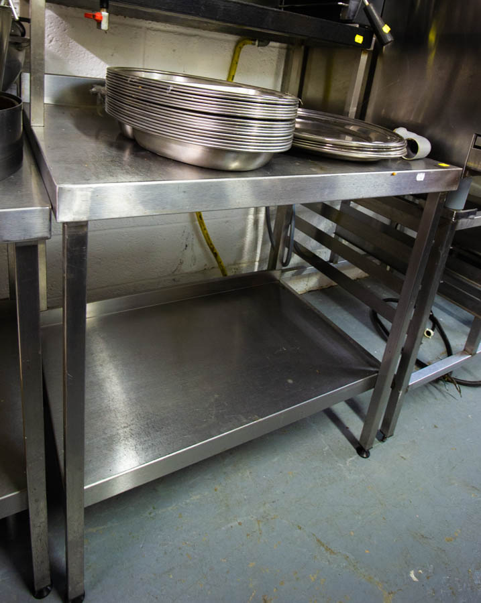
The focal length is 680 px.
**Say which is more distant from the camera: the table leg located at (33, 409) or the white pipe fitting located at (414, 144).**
the white pipe fitting

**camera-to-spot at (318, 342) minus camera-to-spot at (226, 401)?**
0.32 m

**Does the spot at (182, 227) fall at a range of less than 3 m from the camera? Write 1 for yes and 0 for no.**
1

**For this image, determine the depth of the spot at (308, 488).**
1.88 m

